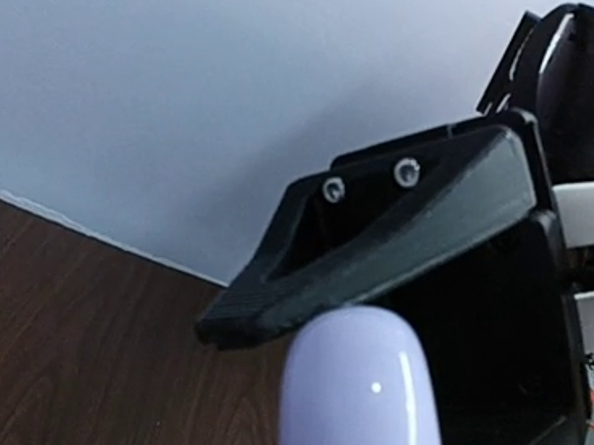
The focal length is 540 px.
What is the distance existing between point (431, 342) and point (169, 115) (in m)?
0.591

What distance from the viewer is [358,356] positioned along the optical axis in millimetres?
75

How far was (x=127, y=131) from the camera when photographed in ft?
2.240

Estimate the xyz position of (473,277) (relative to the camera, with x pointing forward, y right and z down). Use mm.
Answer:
(136, 46, 15)

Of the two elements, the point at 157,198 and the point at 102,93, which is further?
the point at 157,198

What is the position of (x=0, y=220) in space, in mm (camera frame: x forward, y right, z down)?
(616, -371, 1)

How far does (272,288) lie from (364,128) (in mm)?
612

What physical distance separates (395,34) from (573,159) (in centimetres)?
50.4

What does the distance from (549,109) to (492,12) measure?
1.683 ft

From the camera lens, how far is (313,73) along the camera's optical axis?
657 millimetres

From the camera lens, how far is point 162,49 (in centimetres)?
64.3

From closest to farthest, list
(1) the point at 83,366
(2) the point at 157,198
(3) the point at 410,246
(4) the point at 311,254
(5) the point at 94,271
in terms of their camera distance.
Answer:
1. (3) the point at 410,246
2. (4) the point at 311,254
3. (1) the point at 83,366
4. (5) the point at 94,271
5. (2) the point at 157,198

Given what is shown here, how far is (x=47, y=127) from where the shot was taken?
26.70 inches

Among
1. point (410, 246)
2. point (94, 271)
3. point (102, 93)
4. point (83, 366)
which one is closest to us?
point (410, 246)

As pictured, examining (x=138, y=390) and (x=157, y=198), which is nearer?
(x=138, y=390)

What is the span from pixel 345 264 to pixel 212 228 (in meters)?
0.656

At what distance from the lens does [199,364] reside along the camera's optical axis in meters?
0.551

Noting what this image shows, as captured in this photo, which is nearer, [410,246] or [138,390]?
[410,246]

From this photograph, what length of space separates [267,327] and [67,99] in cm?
67.3

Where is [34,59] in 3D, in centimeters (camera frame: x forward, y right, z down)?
(64.3, -35.0, -20.9)

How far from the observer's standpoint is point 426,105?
26.52 inches

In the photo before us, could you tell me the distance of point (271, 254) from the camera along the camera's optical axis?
0.383ft

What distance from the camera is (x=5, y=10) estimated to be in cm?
61.6
